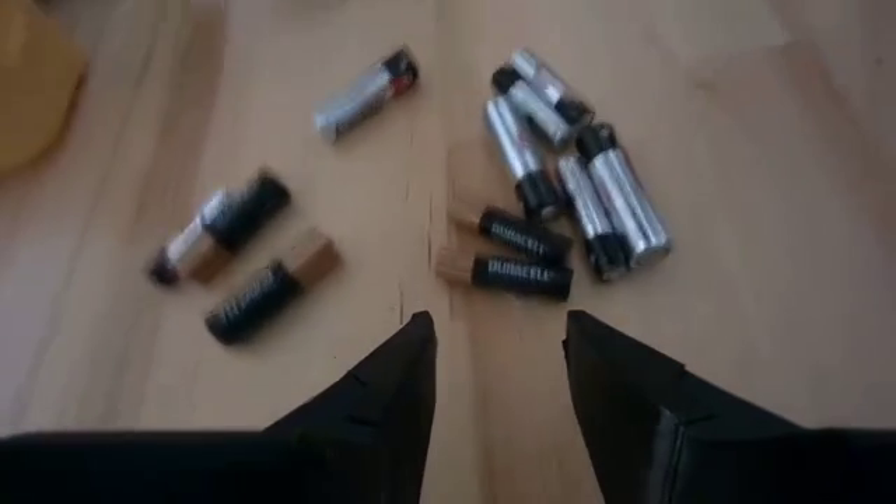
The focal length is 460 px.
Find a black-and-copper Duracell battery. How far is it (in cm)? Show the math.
Pixel: (294, 273)
Opposite edges: (216, 337), (331, 241)
Size in the image = √((331 - 216)² + (337 - 241)²) = 150 px
Actual size ≈ 4.8 cm
Depth = focal length × actual size / size in the image = 460 × 4.8 / 150 = 14.7 cm
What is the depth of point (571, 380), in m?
0.099
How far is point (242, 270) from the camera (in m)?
0.169
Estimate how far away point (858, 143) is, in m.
0.146
